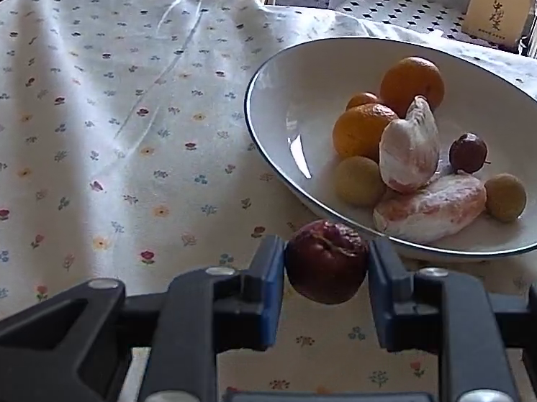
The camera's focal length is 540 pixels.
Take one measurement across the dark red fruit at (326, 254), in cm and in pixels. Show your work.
Actual span ≈ 2.2 cm
Endpoints: (320, 303), (331, 222)
Span in pixels = √((331 − 320)² + (303 − 222)²) = 82 px
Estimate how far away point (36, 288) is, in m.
0.204
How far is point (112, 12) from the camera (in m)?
0.440
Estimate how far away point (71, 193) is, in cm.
24.0
